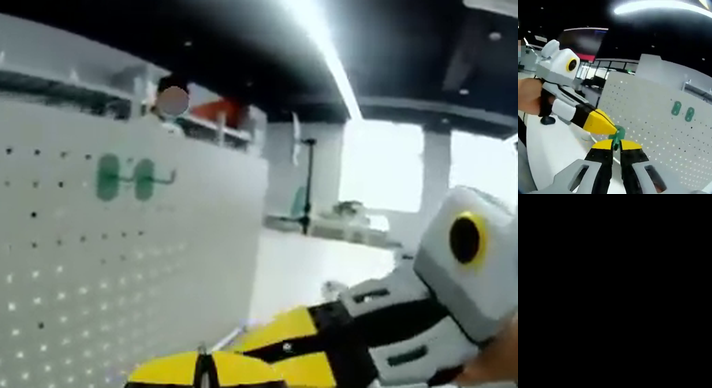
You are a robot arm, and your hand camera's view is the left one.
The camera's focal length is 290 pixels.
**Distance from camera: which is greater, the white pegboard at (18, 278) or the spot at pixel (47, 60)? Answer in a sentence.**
From the camera's viewpoint, the farther of the white pegboard at (18, 278) and the spot at pixel (47, 60) is the spot at pixel (47, 60).

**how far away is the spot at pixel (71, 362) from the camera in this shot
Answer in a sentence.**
From the lens, the spot at pixel (71, 362) is about 0.21 metres away.

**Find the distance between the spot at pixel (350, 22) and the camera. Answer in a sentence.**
The spot at pixel (350, 22) sits 2.68 metres from the camera.

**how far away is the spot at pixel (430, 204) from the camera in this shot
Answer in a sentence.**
In this image, the depth of the spot at pixel (430, 204) is roughly 4.66 metres.

